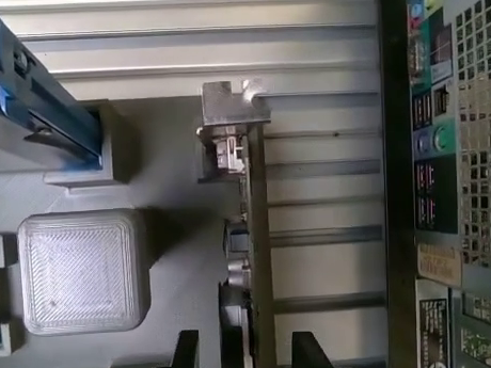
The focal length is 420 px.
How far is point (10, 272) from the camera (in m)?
0.232
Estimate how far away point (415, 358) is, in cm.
23.1
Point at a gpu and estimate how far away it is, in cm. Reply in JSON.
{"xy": [258, 261], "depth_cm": 16.3}
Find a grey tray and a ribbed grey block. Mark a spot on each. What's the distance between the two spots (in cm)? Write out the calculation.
Grey tray: pixel (172, 166), depth ≈ 23.6 cm
Ribbed grey block: pixel (81, 271), depth ≈ 9.5 cm
Offset in the image plane ≈ 4.0 cm
Depth offset = 23.6 − 9.5 = 14.1 cm
Distance = √(offset in the image plane² + depth offset²) = √(4.0² + 14.1²) = 14.7 cm
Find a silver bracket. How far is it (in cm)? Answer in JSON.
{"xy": [233, 112], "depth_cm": 11.8}
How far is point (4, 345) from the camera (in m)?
0.222
